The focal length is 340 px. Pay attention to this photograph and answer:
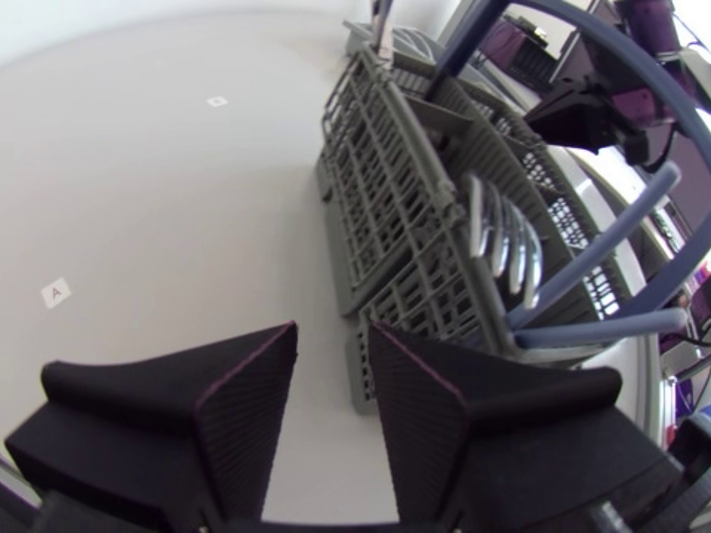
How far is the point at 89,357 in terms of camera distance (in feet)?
0.432

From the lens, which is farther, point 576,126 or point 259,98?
point 259,98

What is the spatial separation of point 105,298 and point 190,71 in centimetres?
28.0

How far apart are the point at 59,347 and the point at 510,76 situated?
1.485 meters

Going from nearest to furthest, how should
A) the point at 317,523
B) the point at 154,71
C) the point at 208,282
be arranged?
the point at 317,523 < the point at 208,282 < the point at 154,71

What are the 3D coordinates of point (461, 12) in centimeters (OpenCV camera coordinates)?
(30.5, -67.7, 68.7)

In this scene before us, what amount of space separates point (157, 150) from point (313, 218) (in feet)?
0.455

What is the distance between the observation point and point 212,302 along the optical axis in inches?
7.16

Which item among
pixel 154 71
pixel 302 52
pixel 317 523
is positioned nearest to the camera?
pixel 317 523

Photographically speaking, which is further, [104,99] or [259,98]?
[259,98]

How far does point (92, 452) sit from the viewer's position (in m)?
0.032

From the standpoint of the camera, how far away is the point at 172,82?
27.4 centimetres

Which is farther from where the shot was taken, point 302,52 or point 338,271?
point 302,52

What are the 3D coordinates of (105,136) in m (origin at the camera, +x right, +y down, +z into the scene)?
(-0.205, -0.104, 0.205)

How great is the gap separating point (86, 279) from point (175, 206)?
8.0 centimetres

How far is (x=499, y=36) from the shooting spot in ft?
3.370

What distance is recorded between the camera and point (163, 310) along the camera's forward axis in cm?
16.6

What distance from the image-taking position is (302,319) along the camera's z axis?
0.202 meters

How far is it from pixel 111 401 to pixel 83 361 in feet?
0.471

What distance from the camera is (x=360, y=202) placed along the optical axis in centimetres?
21.0

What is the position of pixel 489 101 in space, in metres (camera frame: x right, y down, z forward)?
(0.131, -0.154, 0.275)

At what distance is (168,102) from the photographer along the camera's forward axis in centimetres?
25.5

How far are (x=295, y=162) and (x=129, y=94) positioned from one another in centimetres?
18.7
